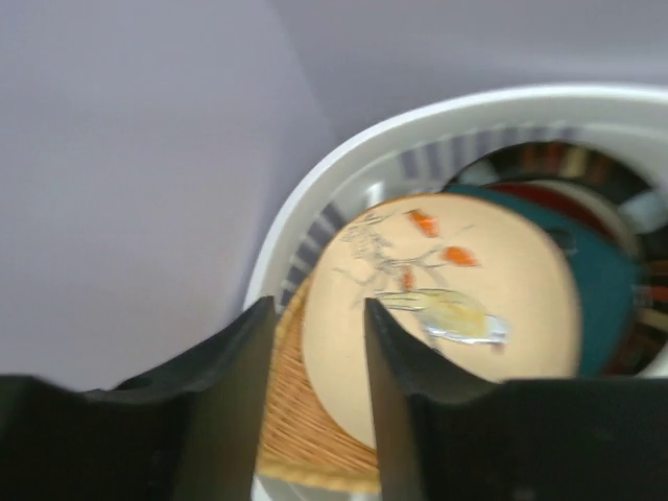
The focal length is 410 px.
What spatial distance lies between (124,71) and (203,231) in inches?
4.10

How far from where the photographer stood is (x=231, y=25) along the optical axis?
261 mm

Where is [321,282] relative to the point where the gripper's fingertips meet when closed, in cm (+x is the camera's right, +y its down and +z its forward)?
(-0.6, 0.3, 19.0)

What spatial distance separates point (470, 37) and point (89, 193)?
26.1 centimetres

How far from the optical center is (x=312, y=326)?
0.328 m

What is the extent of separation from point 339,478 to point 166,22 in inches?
11.57

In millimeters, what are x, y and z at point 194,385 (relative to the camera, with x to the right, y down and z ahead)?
(-25, 23, 73)

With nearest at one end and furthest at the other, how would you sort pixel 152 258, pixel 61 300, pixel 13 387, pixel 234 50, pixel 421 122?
pixel 13 387 → pixel 61 300 → pixel 152 258 → pixel 234 50 → pixel 421 122

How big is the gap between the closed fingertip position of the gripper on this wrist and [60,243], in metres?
0.122

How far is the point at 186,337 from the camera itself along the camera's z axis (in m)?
0.269

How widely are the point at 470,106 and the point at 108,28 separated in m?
0.251

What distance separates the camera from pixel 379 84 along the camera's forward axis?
35.7 centimetres

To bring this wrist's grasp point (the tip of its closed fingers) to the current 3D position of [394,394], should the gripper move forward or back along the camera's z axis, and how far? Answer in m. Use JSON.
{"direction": "back", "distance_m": 0.076}

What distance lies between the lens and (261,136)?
1.031 ft

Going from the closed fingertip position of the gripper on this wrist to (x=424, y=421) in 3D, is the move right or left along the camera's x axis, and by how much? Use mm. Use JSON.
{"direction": "right", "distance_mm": 17}

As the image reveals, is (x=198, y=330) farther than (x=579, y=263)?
No

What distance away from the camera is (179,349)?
26.4 centimetres

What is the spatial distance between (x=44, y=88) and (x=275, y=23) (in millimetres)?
194

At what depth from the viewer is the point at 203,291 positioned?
0.911ft

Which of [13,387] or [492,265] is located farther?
[492,265]

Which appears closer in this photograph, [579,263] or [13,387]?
[13,387]

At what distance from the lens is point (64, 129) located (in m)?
0.173

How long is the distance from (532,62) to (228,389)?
12.31 inches

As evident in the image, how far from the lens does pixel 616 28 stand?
0.251 metres

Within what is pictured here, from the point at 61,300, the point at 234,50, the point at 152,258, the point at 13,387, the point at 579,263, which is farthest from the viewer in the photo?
the point at 579,263

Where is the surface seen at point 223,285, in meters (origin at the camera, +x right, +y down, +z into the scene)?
(-0.083, 0.022, 0.300)

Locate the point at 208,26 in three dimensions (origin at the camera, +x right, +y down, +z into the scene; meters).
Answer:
(-0.077, -0.137, 0.242)
